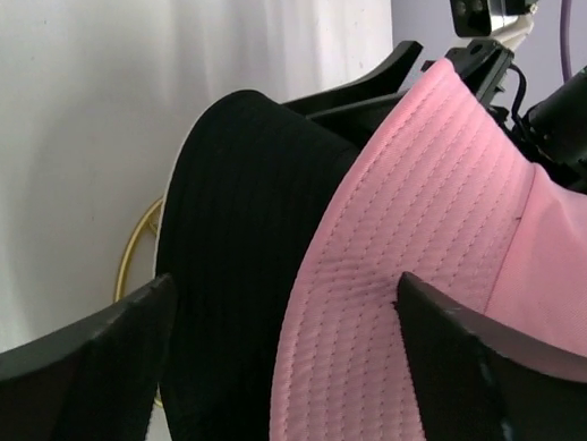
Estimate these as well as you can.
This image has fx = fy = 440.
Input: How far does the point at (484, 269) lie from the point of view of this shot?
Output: 6.1 in
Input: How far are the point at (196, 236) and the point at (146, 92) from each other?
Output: 5.2 in
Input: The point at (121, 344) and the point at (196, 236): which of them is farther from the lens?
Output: the point at (196, 236)
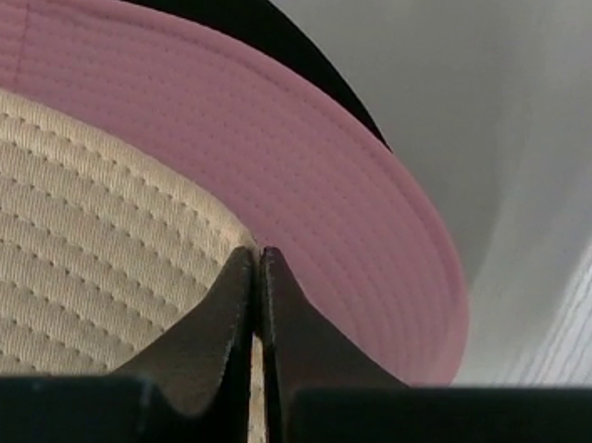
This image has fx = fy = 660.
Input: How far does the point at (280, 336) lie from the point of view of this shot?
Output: 3.7 in
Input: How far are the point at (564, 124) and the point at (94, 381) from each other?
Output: 11.3 in
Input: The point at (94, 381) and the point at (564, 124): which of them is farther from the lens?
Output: the point at (564, 124)
